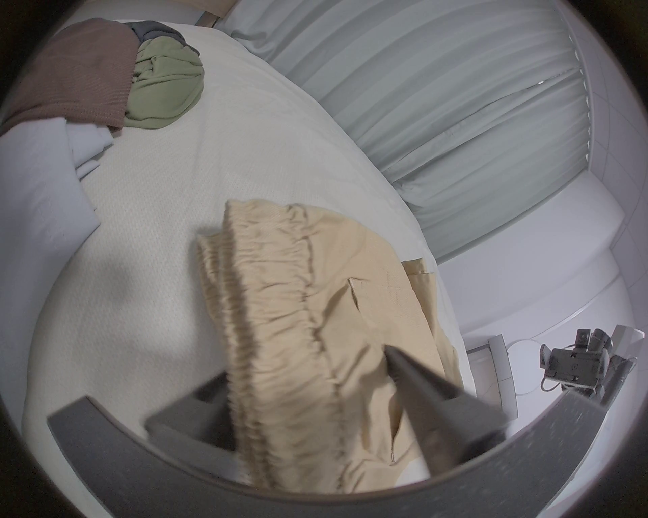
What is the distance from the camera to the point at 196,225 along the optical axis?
8.7 centimetres

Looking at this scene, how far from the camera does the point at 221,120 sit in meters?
0.14

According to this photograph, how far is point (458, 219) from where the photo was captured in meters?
1.38

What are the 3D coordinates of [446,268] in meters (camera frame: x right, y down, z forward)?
(1.415, 0.108, 1.774)

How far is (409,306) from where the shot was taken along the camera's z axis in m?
0.22

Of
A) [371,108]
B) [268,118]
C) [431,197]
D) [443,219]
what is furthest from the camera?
[443,219]

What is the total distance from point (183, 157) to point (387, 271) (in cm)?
22.8

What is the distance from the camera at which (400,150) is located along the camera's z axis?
3.350ft

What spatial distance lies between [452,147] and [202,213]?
144.3 centimetres

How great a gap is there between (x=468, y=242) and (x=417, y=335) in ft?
6.68

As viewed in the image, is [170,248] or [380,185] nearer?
[170,248]

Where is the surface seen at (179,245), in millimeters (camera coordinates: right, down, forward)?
(-76, -7, 76)

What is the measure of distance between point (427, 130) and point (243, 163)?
1307mm

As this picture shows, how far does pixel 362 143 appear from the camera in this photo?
0.98 m

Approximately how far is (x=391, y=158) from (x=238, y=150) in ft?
4.06

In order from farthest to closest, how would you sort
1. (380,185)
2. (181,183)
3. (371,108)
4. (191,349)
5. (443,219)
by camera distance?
(443,219) > (371,108) > (380,185) > (181,183) > (191,349)

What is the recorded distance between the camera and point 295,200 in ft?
0.55

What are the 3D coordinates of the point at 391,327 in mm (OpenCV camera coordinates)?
(70, 71, 169)

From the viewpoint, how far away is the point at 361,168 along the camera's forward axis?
1.749 ft

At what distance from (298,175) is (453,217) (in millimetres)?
1743

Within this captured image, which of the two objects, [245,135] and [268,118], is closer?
[245,135]

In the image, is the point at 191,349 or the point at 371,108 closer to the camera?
the point at 191,349

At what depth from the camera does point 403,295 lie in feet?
0.71
